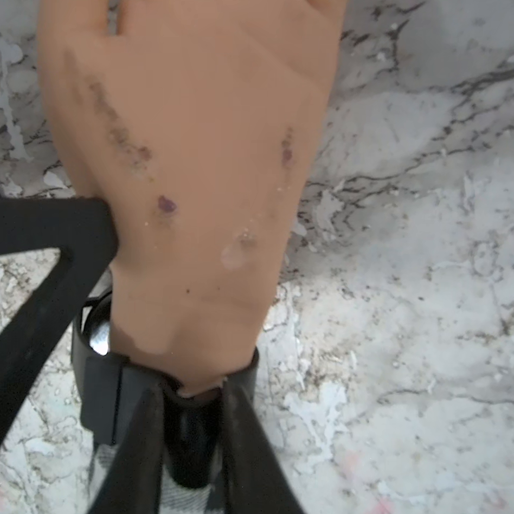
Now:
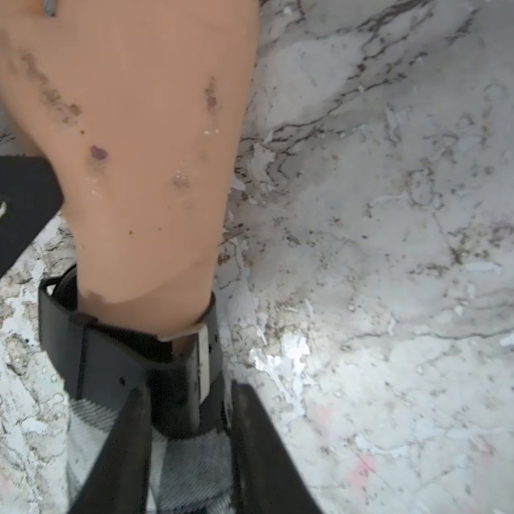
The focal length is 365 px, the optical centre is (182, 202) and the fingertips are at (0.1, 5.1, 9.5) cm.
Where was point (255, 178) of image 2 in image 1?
[318, 225]
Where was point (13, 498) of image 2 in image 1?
out of view
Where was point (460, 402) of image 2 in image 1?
[483, 460]
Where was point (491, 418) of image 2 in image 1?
[508, 476]
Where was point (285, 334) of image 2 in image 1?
[325, 382]
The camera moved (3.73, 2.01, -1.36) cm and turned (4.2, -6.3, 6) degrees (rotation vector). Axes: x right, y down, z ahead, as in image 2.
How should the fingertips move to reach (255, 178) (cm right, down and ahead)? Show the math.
In image 1: (318, 225)
Lens distortion: small
Corrected for the turn = (318, 225) rotated by (-4.2, 6.3, -6) degrees = (370, 236)
Disparity in x = 370 − 255 = 115 px
Pixels from centre = 370 − 182 = 188 px
Depth = (focal length × move right − pixels from centre × move ahead) ÷ disparity = (365 × 3.73 − 188 × (-1.36)) ÷ 115 = (1361.45 − (-255.68)) ÷ 115 = 1617.13 ÷ 115 = 14.1 cm
Right of the camera = (x − centre x) × depth ÷ focal length = (255 − 182) × 14.1 ÷ 365 = 2.8 cm
Down from the camera = (y − centre y) × depth ÷ focal length = (178 − 202) × 14.1 ÷ 365 = -0.9 cm
Offset = (right, down, depth) − fingertips = (2.8, -0.9, 14.1) − (0.1, 5.1, 9.5) = (2.7, -6.0, 4.6) cm
Between the fingers? no
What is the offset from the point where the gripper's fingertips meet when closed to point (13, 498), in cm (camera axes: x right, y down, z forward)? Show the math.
In image 1: out of view, so can't triangulate
Depth ≈ 18.7 cm
Right of the camera ≈ -8.7 cm
Down from the camera ≈ 14.1 cm
Offset = (right, down, depth) − fingertips = (-8.7, 14.1, 18.7) − (0.1, 5.1, 9.5) = (-8.8, 9.0, 9.2) cm
Between the fingers? no
